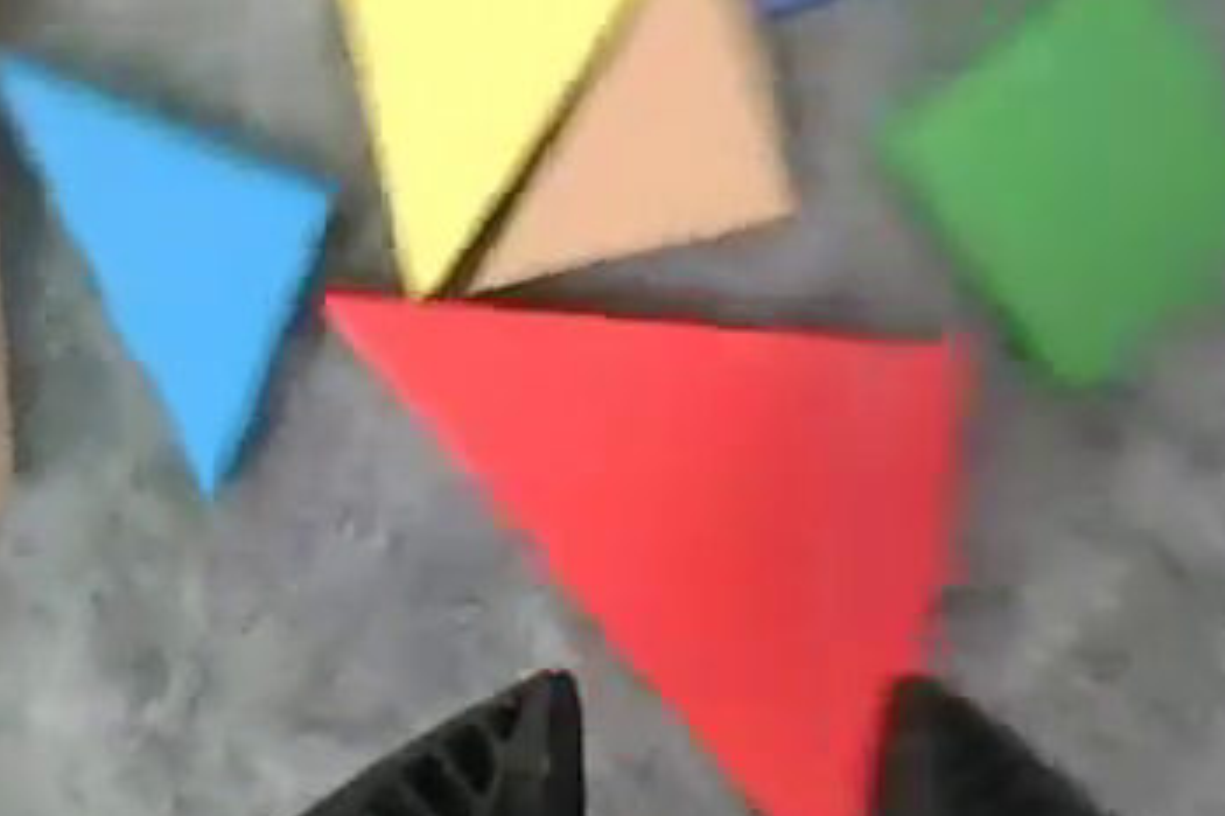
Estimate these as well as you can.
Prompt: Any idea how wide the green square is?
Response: About 3.6 centimetres

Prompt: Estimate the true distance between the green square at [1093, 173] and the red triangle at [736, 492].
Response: About 5.4 centimetres

